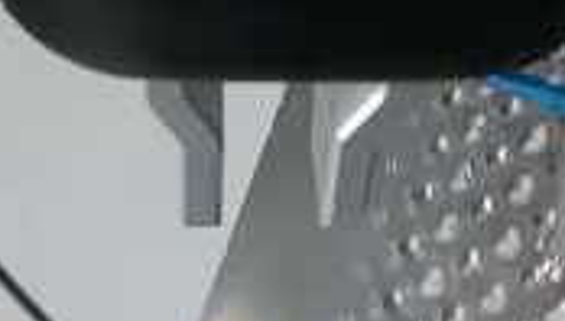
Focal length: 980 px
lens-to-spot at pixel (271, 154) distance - 14in.
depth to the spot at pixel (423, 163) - 14in.
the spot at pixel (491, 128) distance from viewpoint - 14in.
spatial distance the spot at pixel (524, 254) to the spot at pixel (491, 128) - 2in.
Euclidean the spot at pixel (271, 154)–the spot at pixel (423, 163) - 2in.
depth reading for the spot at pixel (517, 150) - 14in.
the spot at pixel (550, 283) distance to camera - 13in.
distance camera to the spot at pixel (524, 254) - 13in.
